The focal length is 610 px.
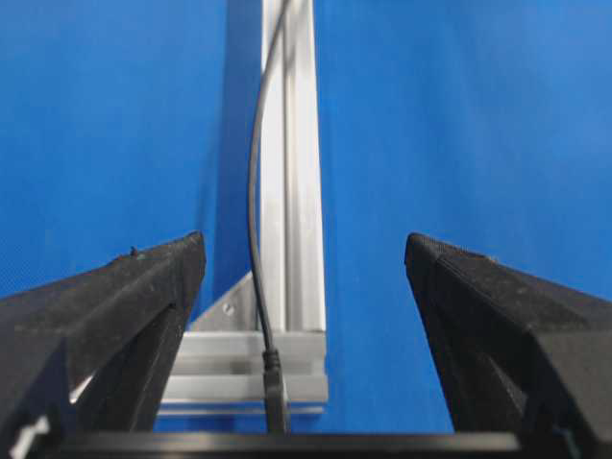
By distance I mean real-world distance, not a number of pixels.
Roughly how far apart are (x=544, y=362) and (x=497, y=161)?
288 mm

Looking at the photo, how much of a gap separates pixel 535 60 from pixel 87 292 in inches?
14.54

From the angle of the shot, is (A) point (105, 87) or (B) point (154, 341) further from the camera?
(A) point (105, 87)

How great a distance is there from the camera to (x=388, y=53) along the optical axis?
38.7 centimetres

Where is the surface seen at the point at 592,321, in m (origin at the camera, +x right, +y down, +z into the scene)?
(0.040, 0.013, 0.087)

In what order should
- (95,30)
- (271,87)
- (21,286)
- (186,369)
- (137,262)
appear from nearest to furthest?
(137,262)
(186,369)
(21,286)
(271,87)
(95,30)

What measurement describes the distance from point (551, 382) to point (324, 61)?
32.5 cm

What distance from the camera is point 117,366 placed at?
0.388 feet

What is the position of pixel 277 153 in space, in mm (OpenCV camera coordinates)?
(-15, -39, 310)

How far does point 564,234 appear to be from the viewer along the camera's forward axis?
33.2 centimetres

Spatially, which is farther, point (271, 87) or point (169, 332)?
point (271, 87)

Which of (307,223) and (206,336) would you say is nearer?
(206,336)

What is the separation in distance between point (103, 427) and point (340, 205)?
230 mm

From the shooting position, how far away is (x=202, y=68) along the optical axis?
36.6 cm

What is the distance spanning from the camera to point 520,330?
88 millimetres

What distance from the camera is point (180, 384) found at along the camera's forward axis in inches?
9.99

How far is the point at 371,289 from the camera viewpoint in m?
0.306

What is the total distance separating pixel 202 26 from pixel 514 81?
0.199 m

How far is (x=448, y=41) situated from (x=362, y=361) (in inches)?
8.78

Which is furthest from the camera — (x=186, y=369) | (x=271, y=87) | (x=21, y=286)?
(x=271, y=87)

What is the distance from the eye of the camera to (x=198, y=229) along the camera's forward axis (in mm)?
312

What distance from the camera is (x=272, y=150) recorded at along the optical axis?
311mm

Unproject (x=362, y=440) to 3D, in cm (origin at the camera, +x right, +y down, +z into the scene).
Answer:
(0.6, 2.3, 6.7)
